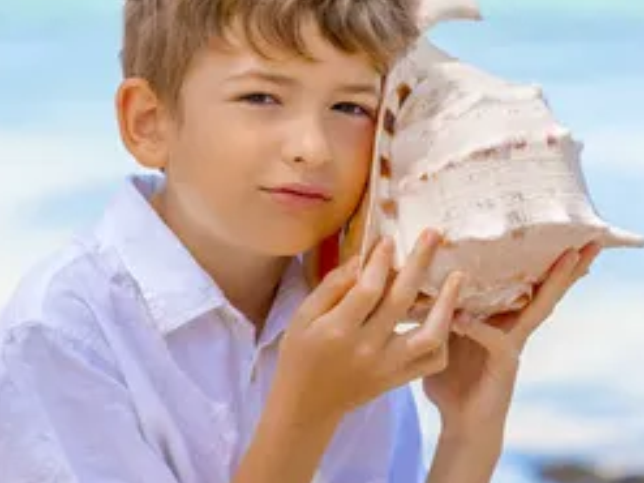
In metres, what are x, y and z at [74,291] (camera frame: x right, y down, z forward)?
(-0.18, 0.04, 1.45)

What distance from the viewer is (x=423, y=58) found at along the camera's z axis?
1.41 metres

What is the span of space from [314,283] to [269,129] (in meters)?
0.18

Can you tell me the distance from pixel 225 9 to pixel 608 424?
5.71m

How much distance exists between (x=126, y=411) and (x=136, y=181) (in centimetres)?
21

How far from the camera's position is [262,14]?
1428 millimetres

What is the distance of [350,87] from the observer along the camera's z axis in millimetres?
1458

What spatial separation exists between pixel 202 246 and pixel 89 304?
11 centimetres

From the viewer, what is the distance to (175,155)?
1507mm

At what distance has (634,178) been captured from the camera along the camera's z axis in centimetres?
1131

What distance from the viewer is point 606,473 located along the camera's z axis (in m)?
6.19

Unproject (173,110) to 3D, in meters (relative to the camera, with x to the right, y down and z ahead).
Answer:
(-0.11, -0.10, 1.51)

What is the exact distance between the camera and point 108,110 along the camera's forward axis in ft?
47.0

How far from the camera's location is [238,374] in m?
1.52

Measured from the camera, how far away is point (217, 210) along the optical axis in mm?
1477

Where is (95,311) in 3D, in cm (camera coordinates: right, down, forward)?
(-16, 5, 145)

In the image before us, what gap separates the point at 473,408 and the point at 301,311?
0.70 feet

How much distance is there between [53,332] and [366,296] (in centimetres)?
23
